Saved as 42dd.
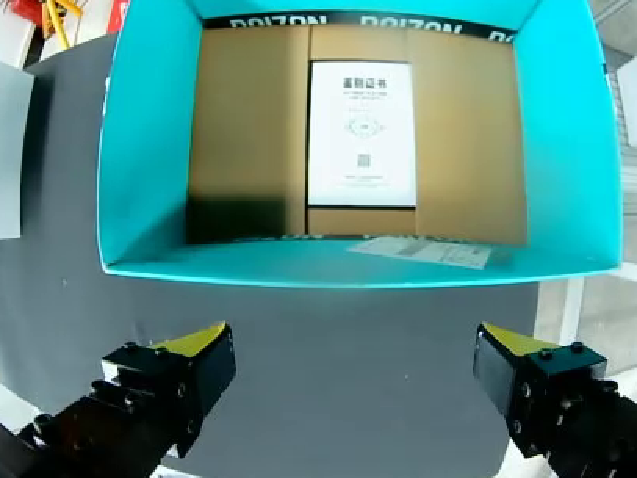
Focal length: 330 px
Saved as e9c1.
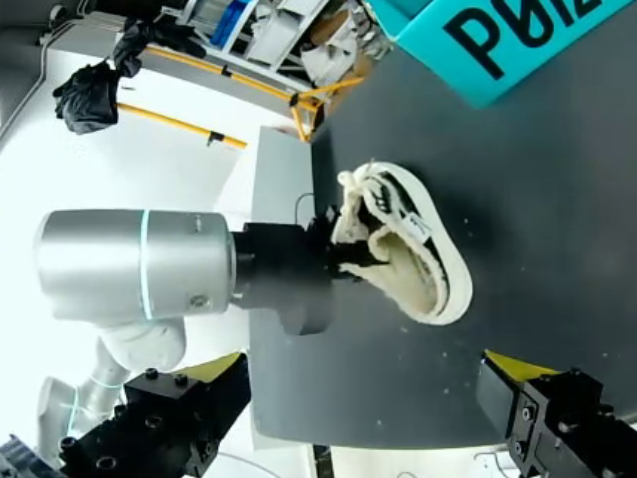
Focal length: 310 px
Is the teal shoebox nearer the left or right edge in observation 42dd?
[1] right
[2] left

[2]

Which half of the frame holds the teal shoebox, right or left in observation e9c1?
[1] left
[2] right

[2]

